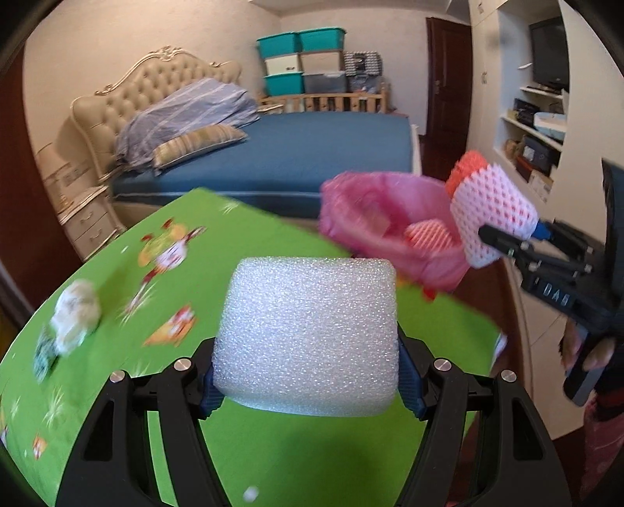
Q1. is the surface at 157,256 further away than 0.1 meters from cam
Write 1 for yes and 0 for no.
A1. 1

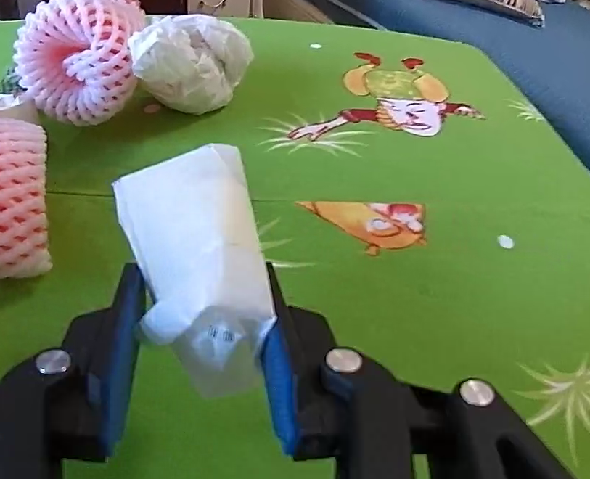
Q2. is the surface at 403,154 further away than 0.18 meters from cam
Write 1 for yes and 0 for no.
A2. 1

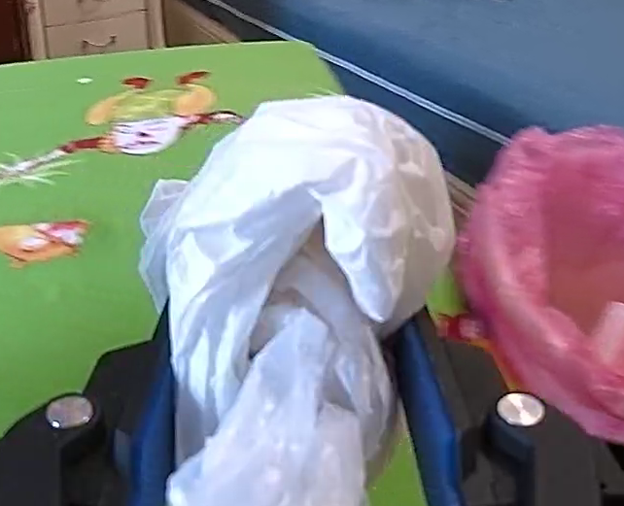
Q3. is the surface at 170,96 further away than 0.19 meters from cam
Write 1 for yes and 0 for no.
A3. 1

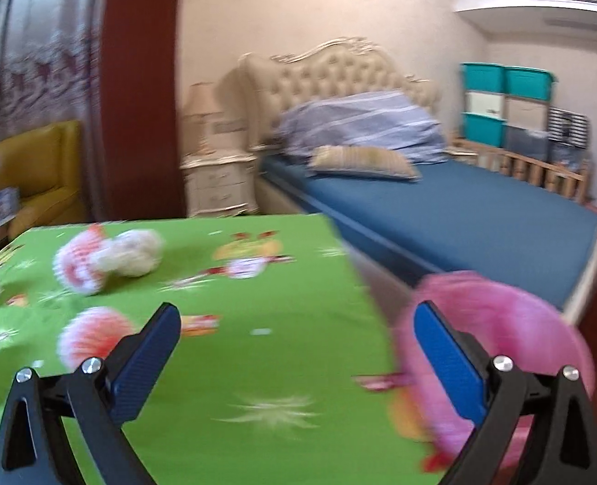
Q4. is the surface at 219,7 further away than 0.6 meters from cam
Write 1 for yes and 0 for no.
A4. 1

